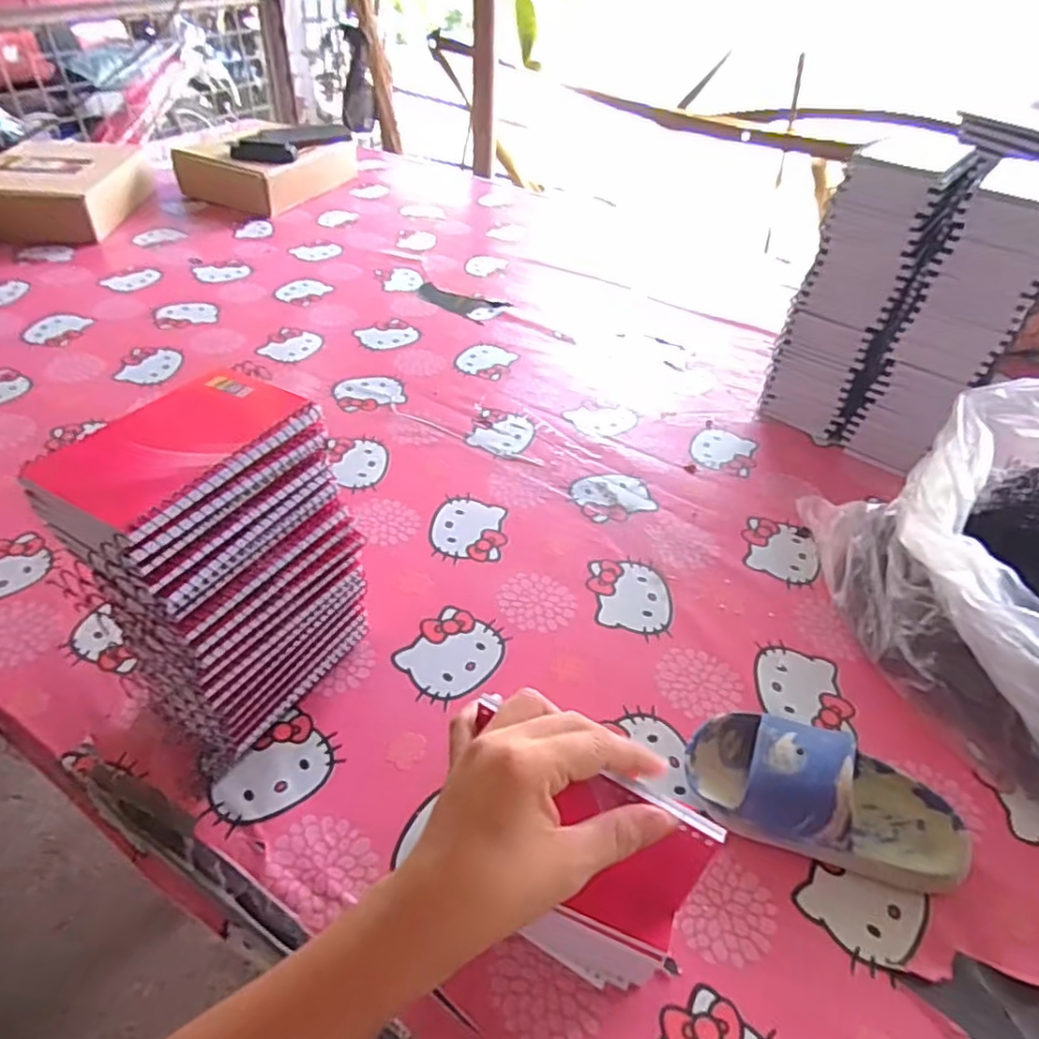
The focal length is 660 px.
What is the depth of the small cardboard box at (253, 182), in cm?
121.0
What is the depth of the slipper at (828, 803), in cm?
43.0
